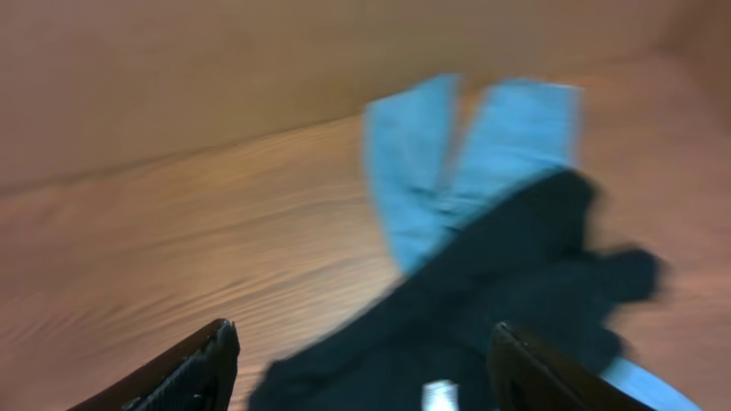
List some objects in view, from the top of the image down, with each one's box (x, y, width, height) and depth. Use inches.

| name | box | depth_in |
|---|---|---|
| light blue cloth | [364, 74, 335, 337] | 23.0 |
| black cloth | [249, 171, 409, 240] | 18.7 |

